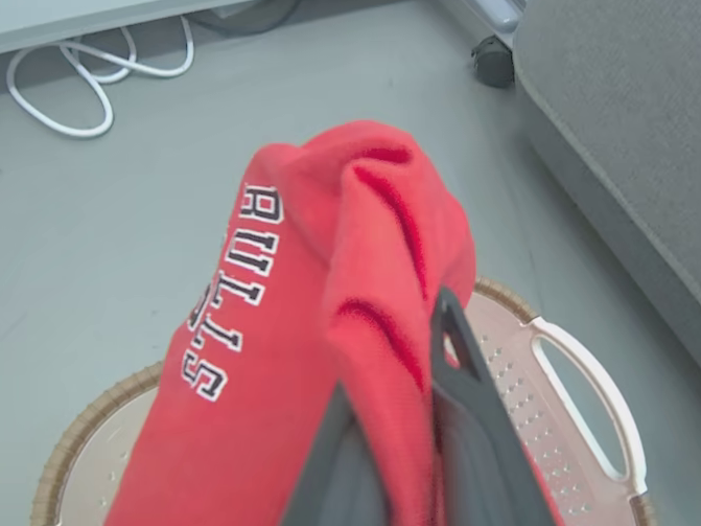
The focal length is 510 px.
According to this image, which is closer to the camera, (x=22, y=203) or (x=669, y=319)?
(x=669, y=319)

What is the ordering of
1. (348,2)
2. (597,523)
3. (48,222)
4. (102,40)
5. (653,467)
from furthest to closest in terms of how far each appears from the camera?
(348,2) → (102,40) → (48,222) → (653,467) → (597,523)

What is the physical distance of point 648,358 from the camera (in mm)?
470

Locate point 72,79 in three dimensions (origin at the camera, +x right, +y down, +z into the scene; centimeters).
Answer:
(-30.4, -20.3, 60.8)

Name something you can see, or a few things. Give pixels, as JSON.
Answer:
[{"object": "clothing", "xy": [346, 222]}]

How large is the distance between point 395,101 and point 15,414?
489 mm

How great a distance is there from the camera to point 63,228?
517 mm

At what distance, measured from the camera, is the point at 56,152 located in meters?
0.560

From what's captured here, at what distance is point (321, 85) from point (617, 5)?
363mm

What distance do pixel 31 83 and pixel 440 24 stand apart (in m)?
0.502

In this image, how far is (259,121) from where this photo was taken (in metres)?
0.597

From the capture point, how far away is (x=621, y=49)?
0.363 m

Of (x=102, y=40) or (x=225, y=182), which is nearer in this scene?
(x=225, y=182)

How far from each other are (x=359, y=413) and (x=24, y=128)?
0.626m

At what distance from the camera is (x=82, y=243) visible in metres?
0.510

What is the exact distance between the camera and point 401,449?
0.066 meters

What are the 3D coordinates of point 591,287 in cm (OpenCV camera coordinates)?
(25.6, 2.6, 51.0)

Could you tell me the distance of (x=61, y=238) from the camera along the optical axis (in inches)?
20.12
